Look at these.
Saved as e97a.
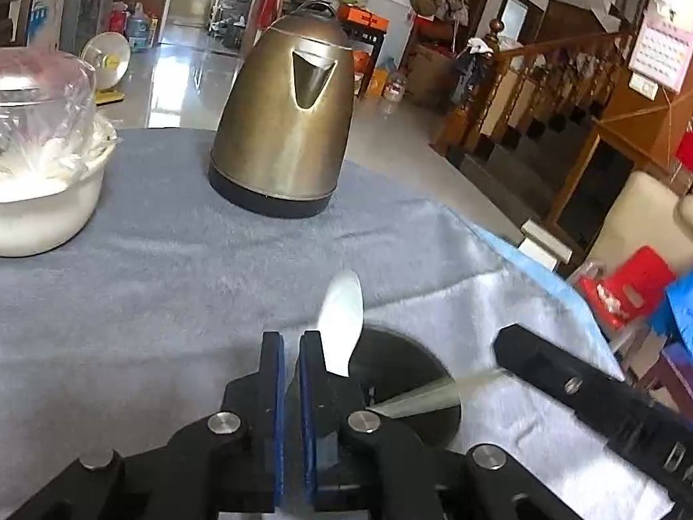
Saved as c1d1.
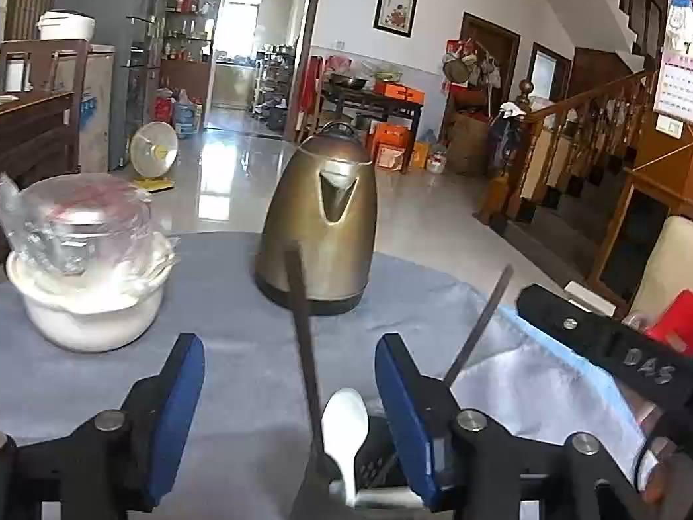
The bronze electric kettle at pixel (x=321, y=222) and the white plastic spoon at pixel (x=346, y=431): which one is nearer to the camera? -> The white plastic spoon.
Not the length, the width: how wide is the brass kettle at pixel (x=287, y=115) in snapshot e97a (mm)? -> ~140 millimeters.
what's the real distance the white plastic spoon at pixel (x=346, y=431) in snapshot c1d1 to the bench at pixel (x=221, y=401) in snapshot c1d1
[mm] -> ~177 millimeters.
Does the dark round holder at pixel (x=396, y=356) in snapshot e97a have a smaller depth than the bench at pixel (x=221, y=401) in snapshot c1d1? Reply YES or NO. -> YES.
